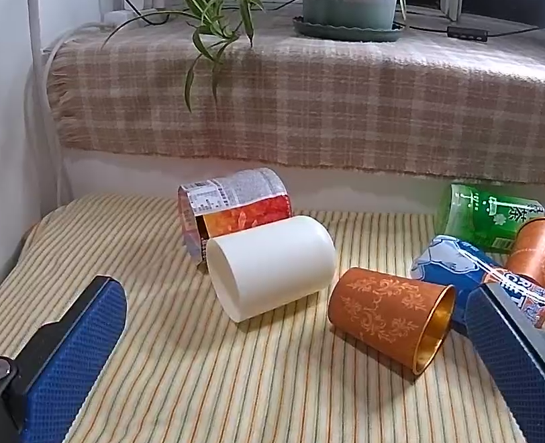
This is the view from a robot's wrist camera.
(1) Which sits further from the lens, point 443,50 or point 245,217?
Solution: point 443,50
(2) Would you say point 313,290 or point 333,240 is farther from the camera?
Solution: point 333,240
(3) Looking at this photo, what's the depth of point 342,270? (Unit: cm)
Solution: approx. 40.9 cm
(4) Which has the larger distance to the camera, point 439,391 or point 103,238?
Solution: point 103,238
